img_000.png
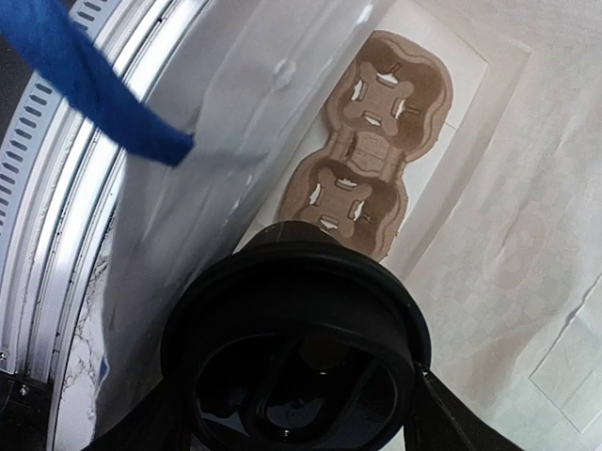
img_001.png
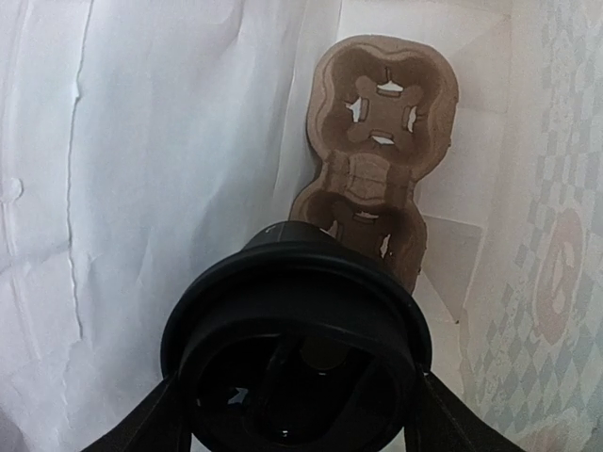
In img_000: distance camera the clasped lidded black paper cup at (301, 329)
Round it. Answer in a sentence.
Relative to the camera, the clasped lidded black paper cup at (301, 329) sits at a depth of 7 cm.
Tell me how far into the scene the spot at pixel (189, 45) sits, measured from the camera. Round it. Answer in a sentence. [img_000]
The spot at pixel (189, 45) has a depth from the camera of 25 cm.
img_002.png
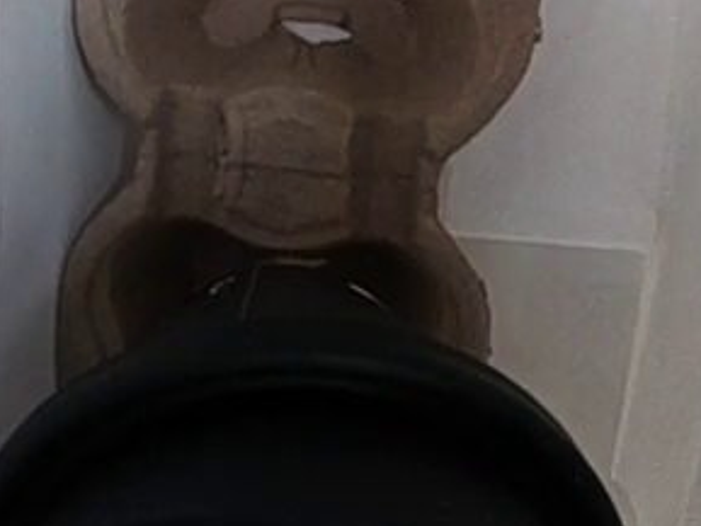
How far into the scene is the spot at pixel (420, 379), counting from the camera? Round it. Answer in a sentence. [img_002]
The spot at pixel (420, 379) lies at roughly 9 cm from the camera.
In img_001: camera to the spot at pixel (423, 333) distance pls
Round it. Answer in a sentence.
The camera is separated from the spot at pixel (423, 333) by 9 cm.
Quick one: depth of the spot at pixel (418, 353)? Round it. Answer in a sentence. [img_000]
From the lens, the spot at pixel (418, 353) is about 9 cm away.
